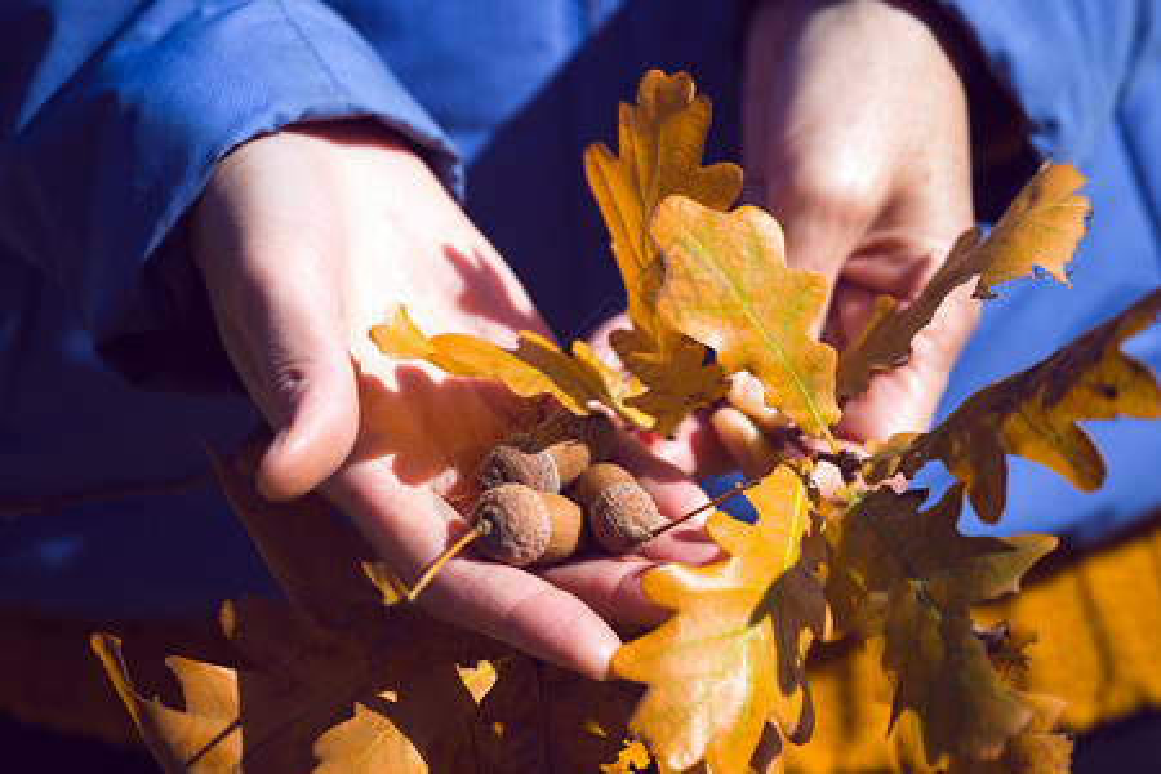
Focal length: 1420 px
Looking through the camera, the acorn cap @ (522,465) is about 12 in away.
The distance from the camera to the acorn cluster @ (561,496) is 12 in.
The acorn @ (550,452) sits 12 in from the camera.
